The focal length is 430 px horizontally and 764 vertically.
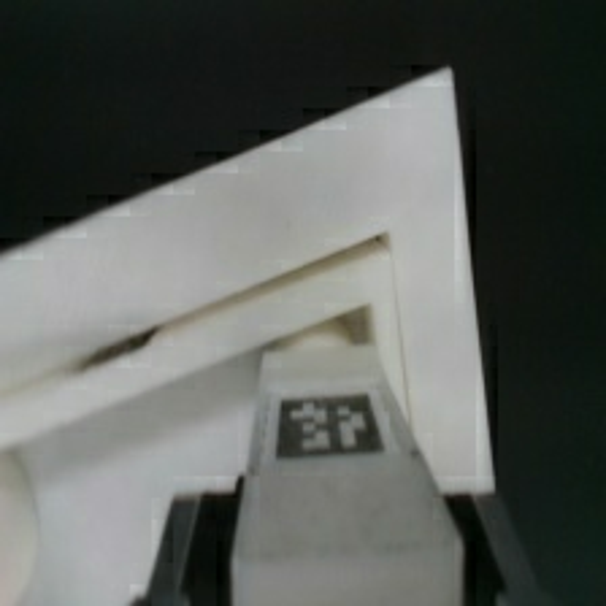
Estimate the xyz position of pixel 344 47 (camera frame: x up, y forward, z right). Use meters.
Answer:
(0.045, 0.135, 0.012)

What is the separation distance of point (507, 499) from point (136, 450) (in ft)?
0.423

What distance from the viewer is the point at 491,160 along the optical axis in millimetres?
138

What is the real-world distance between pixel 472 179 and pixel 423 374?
0.147 feet

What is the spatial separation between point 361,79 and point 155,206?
0.219 feet

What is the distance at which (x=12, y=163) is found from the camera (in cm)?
14.2

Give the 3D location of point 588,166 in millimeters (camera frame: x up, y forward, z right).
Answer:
(24, 137, 90)

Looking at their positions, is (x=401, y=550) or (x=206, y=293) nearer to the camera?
(x=401, y=550)

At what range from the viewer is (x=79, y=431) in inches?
5.84

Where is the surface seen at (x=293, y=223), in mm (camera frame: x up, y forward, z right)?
(11, 114, -4)

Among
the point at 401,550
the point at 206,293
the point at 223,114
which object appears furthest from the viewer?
the point at 223,114

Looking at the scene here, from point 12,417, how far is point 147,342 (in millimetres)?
40

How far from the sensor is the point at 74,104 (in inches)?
5.49

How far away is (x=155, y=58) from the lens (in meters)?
0.137

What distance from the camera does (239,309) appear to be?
0.116 m

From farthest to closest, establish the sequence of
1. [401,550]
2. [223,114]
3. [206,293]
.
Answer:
1. [223,114]
2. [206,293]
3. [401,550]

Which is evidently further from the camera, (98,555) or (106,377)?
(98,555)

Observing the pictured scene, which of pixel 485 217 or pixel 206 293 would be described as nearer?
pixel 206 293

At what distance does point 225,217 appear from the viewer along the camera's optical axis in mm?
114

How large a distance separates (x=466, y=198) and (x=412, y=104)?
3.9 cm

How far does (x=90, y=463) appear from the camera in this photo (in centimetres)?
15.0

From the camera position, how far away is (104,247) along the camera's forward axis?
0.116 m
